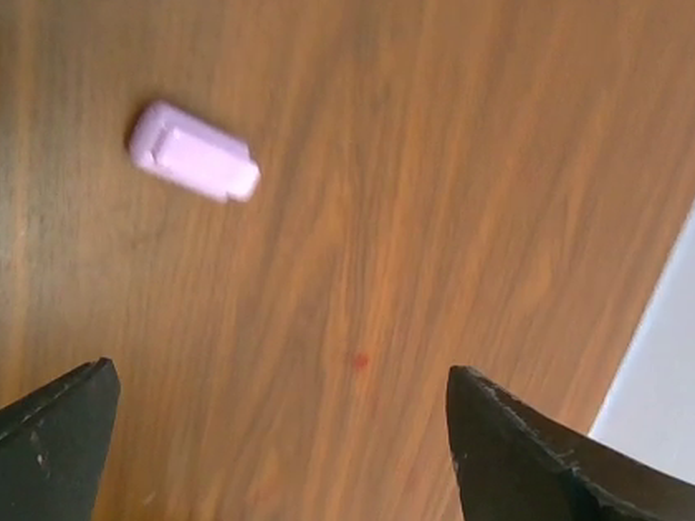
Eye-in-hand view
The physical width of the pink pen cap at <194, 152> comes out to 0.9 inches.
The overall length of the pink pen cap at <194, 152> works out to 1.9 inches.
